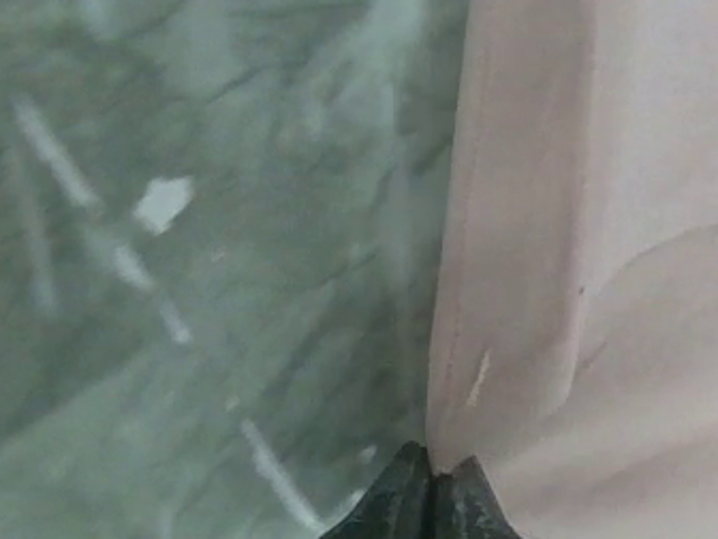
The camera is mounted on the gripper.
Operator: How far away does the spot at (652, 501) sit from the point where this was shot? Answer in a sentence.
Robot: Looking through the camera, the spot at (652, 501) is about 0.176 metres away.
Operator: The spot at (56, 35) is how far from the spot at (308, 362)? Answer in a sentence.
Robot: The Euclidean distance from the spot at (308, 362) to the spot at (56, 35) measures 0.060 metres.
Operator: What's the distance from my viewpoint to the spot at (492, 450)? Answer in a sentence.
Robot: Relative to the camera, the spot at (492, 450) sits at a depth of 0.163 metres.
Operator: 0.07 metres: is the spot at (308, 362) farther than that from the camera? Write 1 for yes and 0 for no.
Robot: 1
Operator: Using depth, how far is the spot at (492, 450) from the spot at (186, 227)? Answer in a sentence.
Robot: The distance from the spot at (492, 450) to the spot at (186, 227) is 0.066 metres.
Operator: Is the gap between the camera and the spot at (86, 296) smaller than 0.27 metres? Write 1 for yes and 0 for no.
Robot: 1
